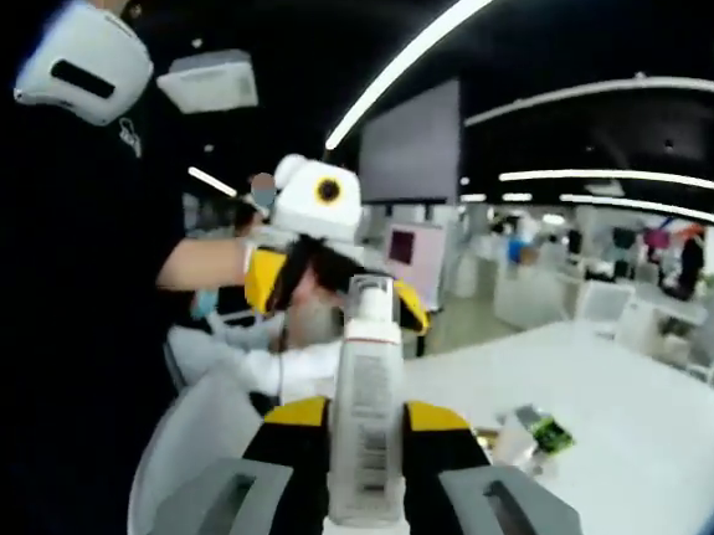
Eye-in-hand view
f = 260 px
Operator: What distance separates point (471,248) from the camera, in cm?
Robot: 342.3 centimetres
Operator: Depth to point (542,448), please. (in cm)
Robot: 30.8 centimetres
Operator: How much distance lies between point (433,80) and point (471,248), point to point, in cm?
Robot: 228.6 centimetres
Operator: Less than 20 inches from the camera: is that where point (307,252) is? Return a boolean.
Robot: true
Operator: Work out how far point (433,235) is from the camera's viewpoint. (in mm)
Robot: 769 millimetres
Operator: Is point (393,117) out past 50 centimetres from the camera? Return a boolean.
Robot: true
